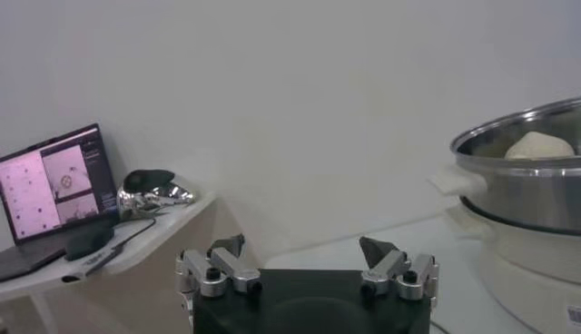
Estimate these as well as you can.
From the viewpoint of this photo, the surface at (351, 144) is 28.0 in away.
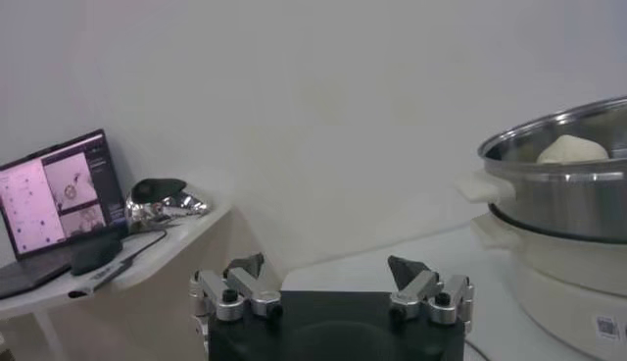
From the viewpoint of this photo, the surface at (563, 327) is 13.8 in away.
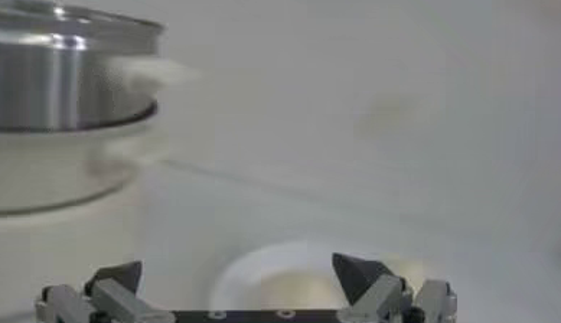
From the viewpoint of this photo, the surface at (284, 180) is 27.4 in away.
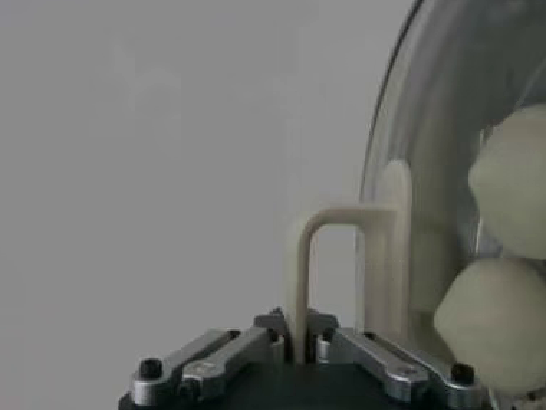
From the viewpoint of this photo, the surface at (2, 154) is 19.6 in away.
